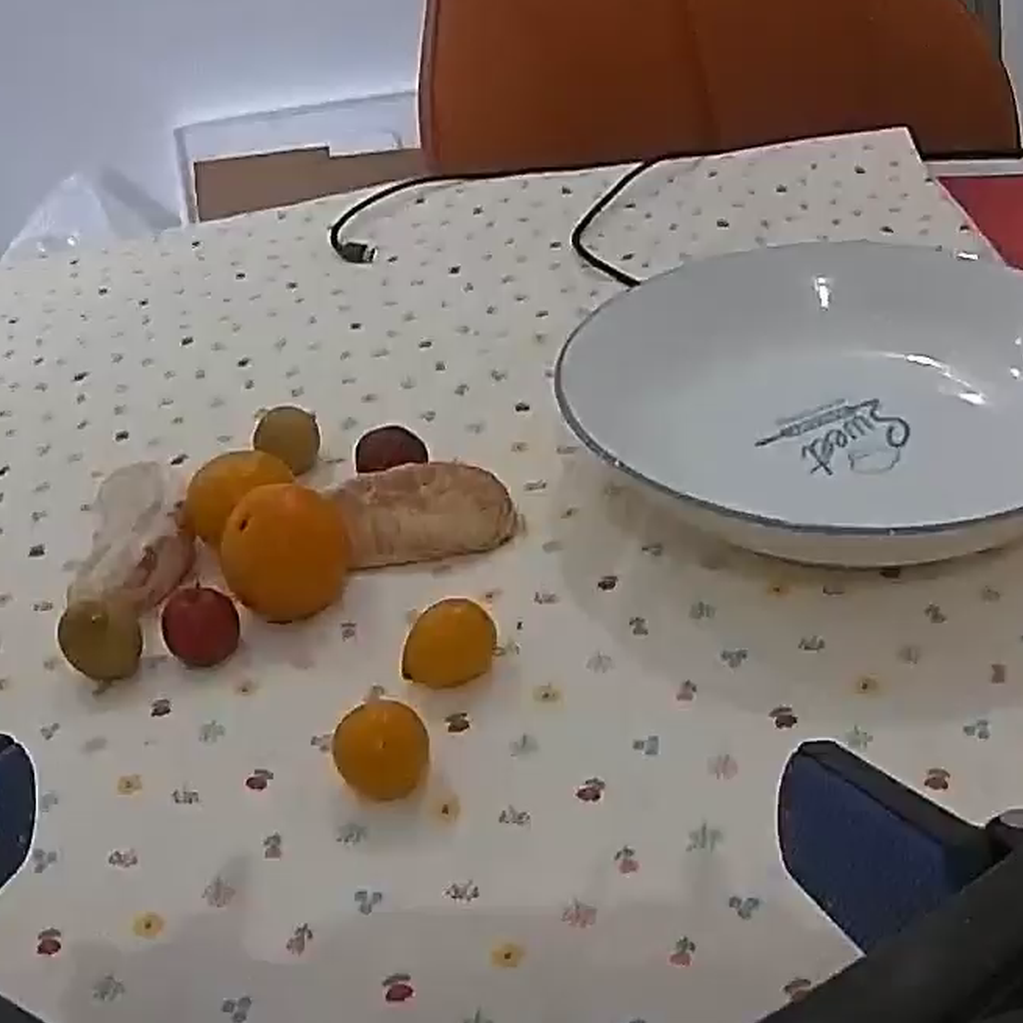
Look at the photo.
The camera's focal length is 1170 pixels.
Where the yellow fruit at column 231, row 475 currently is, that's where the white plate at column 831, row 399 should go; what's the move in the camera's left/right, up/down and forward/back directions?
Left by 21.4 centimeters, down by 2.8 centimeters, back by 2.2 centimeters
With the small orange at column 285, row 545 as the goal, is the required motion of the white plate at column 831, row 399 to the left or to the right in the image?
Left
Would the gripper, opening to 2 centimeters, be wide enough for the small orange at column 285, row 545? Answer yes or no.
No
